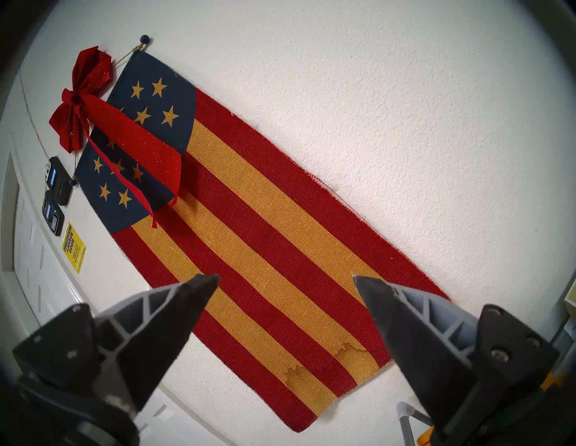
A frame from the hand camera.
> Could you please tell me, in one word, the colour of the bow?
Red
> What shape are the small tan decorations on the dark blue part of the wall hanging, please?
They are shaped like five-pointed stars.
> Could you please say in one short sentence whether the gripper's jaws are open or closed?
The gripper's jaws are open.
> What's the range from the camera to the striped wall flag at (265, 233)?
32.9 cm.
